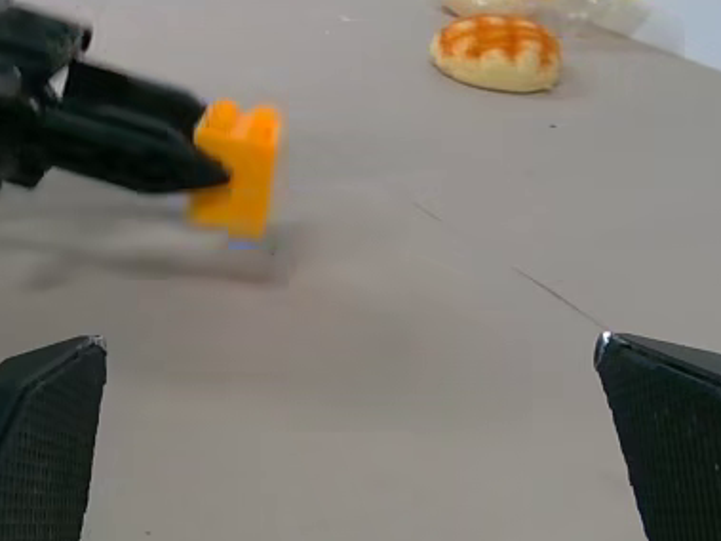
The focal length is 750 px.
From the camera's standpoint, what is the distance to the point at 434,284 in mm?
334

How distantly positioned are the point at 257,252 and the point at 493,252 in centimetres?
11.1

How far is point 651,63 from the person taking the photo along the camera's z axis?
631 millimetres

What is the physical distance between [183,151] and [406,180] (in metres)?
0.155

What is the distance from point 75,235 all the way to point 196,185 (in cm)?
7.0

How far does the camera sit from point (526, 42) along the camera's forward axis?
21.74 inches

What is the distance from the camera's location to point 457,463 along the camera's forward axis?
250 mm

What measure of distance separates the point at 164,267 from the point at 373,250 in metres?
0.096

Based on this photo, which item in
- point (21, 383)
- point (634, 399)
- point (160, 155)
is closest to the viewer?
point (21, 383)

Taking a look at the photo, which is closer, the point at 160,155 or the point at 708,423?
the point at 708,423

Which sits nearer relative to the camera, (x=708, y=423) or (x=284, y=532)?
(x=708, y=423)

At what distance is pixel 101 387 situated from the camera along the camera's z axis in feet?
0.317

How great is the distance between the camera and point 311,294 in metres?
0.316

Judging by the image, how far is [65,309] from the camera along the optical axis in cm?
28.6

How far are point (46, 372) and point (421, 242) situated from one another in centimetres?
29.1

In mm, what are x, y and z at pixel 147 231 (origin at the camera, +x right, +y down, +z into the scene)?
(-97, -18, 337)

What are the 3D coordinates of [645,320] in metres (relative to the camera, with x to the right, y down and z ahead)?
(0.119, 0.021, 0.330)

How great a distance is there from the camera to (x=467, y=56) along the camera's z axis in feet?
1.788

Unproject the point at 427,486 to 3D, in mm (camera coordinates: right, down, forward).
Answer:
(21, 68, 241)

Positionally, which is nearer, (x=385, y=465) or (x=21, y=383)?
(x=21, y=383)

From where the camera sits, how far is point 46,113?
0.888 ft

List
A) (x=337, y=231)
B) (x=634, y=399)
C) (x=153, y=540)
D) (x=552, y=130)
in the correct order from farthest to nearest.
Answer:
(x=552, y=130) > (x=337, y=231) > (x=153, y=540) > (x=634, y=399)

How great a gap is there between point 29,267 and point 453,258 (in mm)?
188
